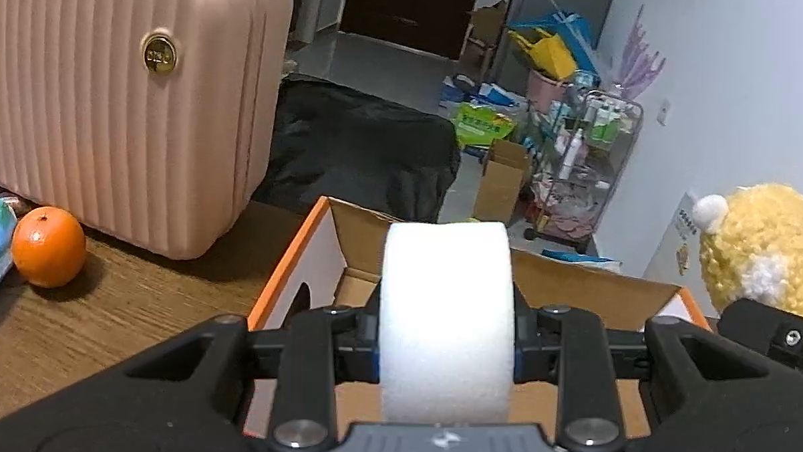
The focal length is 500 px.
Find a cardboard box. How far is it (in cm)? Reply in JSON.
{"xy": [508, 166], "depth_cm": 208.3}
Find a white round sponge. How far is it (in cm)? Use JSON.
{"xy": [445, 338], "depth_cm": 9.9}
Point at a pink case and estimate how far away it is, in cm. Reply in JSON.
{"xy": [159, 160], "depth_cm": 31.2}
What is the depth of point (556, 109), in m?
2.286
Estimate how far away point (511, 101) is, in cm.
279.8
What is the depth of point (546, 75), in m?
2.545
